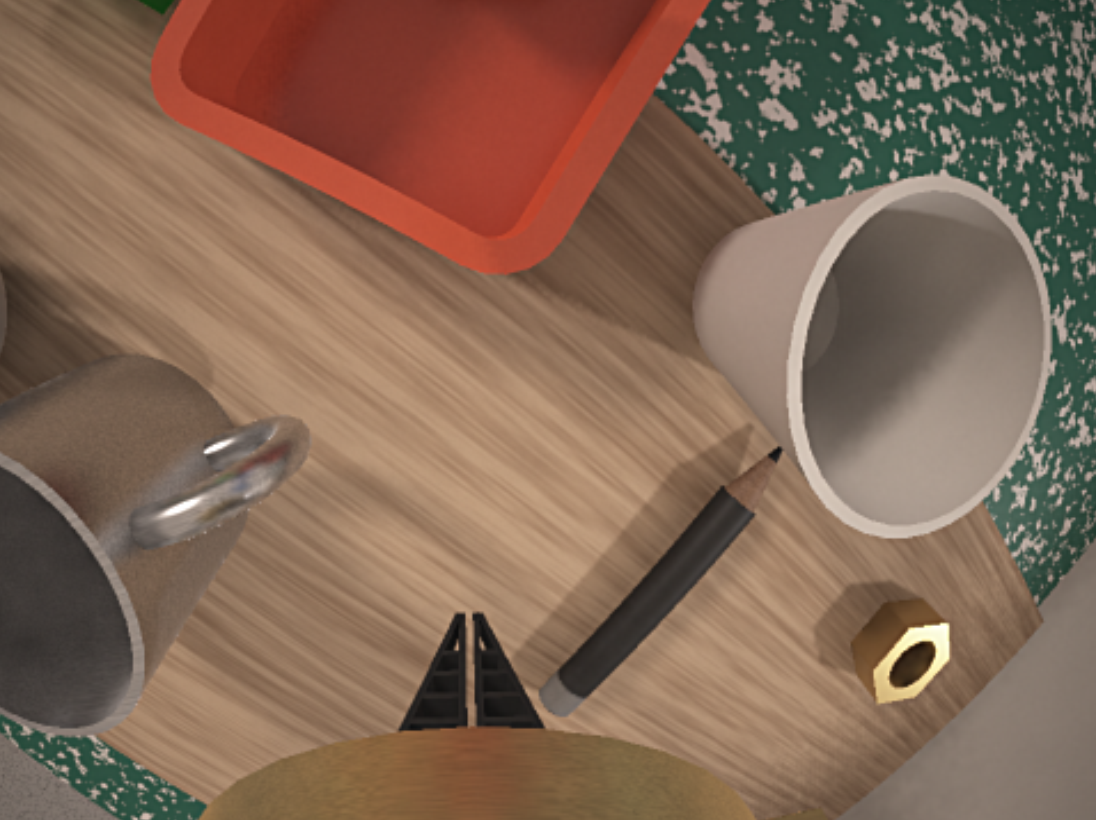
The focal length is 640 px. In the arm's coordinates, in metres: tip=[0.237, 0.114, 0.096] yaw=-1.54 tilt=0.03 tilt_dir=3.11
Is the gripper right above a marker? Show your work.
Marker: pixel (659, 589)
Where the gripper would land: (467, 527)
Gap right in the picture ≈ 0.061 m
Gap up in the picture ≈ -0.018 m
Picture right, in the arm's axes = (cos(yaw), sin(yaw)) = (cos(-1.54), sin(-1.54)) = (0.031, -1.000)
Picture up, in the arm's axes = (-sin(yaw), cos(yaw)) = (1.000, 0.031)
Move = gap right × picture right + gap up × picture up = 0.061 × (0.031, -1.000) + (-0.018) × (1.000, 0.031) = (-0.016, -0.062) m
Target = tip + move = (0.237, 0.114) + (-0.016, -0.062) = (0.221, 0.052) m
Distance to move = √((-0.016)² + (-0.062)²) = 0.064 m
Lined up (within 0.02 m)? 0.064 ≥ 0.02, so no
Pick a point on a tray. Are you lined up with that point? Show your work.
Tray: pixel (439, 62)
Where the gripper would land: (467, 527)
Gap right in the picture ≈ -0.005 m
Gap up in the picture ≈ 0.140 m
Picture right, in the arm's axes = (cos(yaw), sin(yaw)) = (cos(-1.54), sin(-1.54)) = (0.031, -1.000)
Picture up, in the arm's axes = (-sin(yaw), cos(yaw)) = (1.000, 0.031)
Move = gap right × picture right + gap up × picture up = -0.005 × (0.031, -1.000) + 0.140 × (1.000, 0.031) = (0.140, 0.009) m
Target = tip + move = (0.237, 0.114) + (0.140, 0.009) = (0.377, 0.123) m
Distance to move = √(0.140² + 0.009²) = 0.140 m
Lined up (within 0.02 m)? 0.140 ≥ 0.02, so no
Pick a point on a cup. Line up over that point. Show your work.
Cup: pixel (886, 344)
Where the gripper would land: (467, 527)
Gap right in the picture ≈ 0.121 m
Gap up in the picture ≈ 0.066 m
Picture right, in the arm's axes = (cos(yaw), sin(yaw)) = (cos(-1.54), sin(-1.54)) = (0.031, -1.000)
Picture up, in the arm's axes = (-sin(yaw), cos(yaw)) = (1.000, 0.031)
Move = gap right × picture right + gap up × picture up = 0.121 × (0.031, -1.000) + 0.066 × (1.000, 0.031) = (0.070, -0.119) m
Target = tip + move = (0.237, 0.114) + (0.070, -0.119) = (0.307, -0.005) m
Distance to move = √(0.070² + (-0.119)²) = 0.138 m
Lined up to begin with (within 0.02 m)? 0.138 ≥ 0.02, so no
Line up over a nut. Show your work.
Nut: pixel (890, 640)
Where the gripper would land: (467, 527)
Gap right in the picture ≈ 0.165 m
Gap up in the picture ≈ -0.051 m
Picture right, in the arm's axes = (cos(yaw), sin(yaw)) = (cos(-1.54), sin(-1.54)) = (0.031, -1.000)
Picture up, in the arm's axes = (-sin(yaw), cos(yaw)) = (1.000, 0.031)
Move = gap right × picture right + gap up × picture up = 0.165 × (0.031, -1.000) + (-0.051) × (1.000, 0.031) = (-0.046, -0.167) m
Target = tip + move = (0.237, 0.114) + (-0.046, -0.167) = (0.191, -0.053) m
Distance to move = √((-0.046)² + (-0.167)²) = 0.173 m
Lined up to begin with (within 0.02 m)? 0.173 ≥ 0.02, so no
